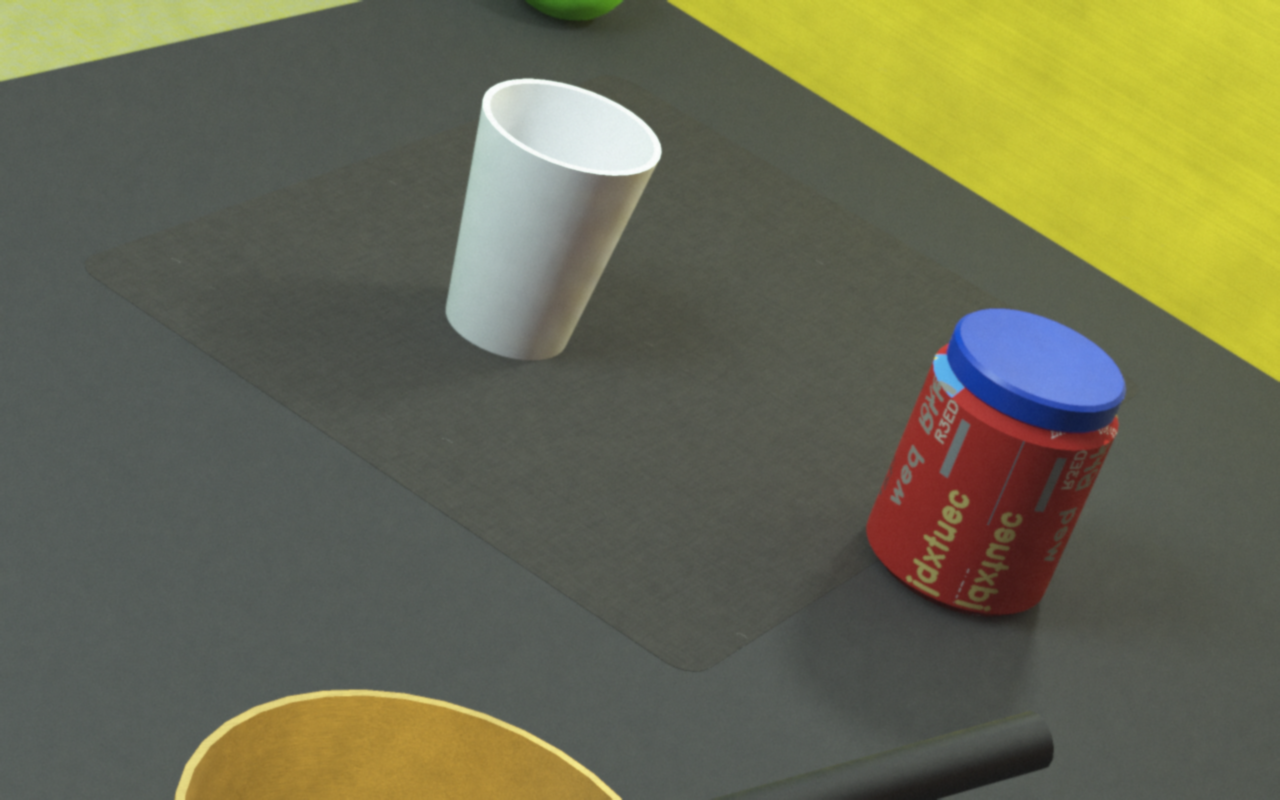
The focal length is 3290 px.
Distance from camera: which is greater, the jar at (996,463) or point (1131,366)? point (1131,366)
Is the distance from the camera to point (371,749) smaller than the distance from the camera to the cup at (543,213)? Yes or no? yes
Given 110 centimeters, is point (575,654) nearer the camera than that? Yes or no? no
Find the depth of point (814,772). In cm, please. about 116 centimeters
Of point (1010,443) and point (1115,442), which is a longer way from the camera? point (1115,442)
If you measured straight from the jar at (996,463) to the cup at (543,213) with a ruler, what would you get? In cm, please. about 24 centimeters
If you stretched a string from point (1115,442) straight to point (814,772), how long would it be? In cm, please. about 55 centimeters
If I'm looking through this camera, how far away is point (413,702)? In cm, please. about 114 centimeters
